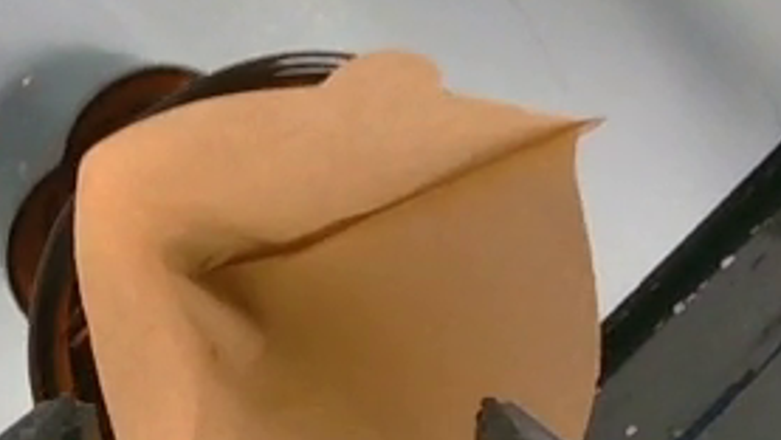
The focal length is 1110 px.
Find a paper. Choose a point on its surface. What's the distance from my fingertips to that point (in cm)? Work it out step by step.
Where the fingertips would meet: at (274, 418), depth ≈ 14.9 cm
Paper: at (351, 258), depth ≈ 23.1 cm
Forward = object depth - fingertip depth = 23.1 - 14.9 = 8.2 cm
Right of the fingertips ≈ 1.5 cm
Down from the fingertips ≈ -2.4 cm
Distance = √(forward² + right² + down²) = √(8.2² + 1.5² + (-2.4)²) = 8.7 cm
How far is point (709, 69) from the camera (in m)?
0.487
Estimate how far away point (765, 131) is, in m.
0.508
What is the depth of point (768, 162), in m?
0.516
